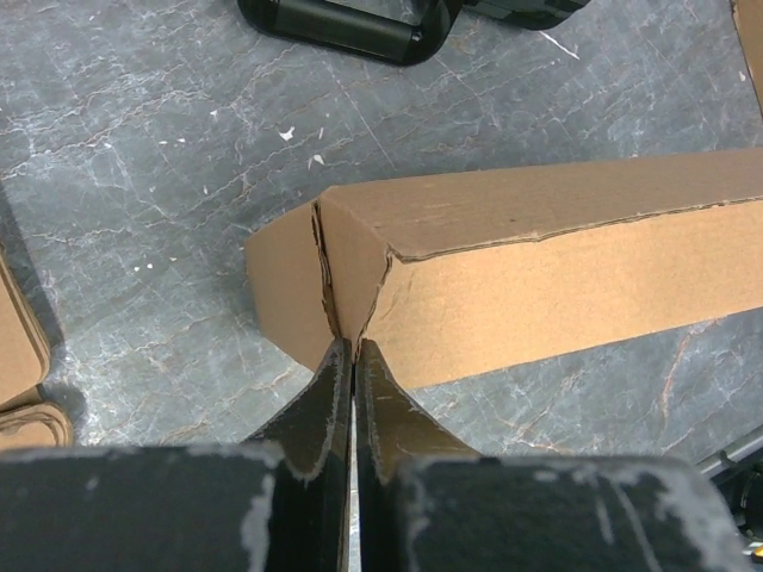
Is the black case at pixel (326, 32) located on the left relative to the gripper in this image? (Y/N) Y
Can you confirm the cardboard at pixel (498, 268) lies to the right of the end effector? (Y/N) Y
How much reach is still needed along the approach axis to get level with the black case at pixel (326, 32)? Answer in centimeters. around 24.6 cm
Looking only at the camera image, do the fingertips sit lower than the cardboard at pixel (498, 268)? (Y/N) Y
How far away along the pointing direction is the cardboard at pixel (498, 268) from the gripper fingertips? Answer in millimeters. around 21 mm
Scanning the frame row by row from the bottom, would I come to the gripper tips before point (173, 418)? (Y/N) N
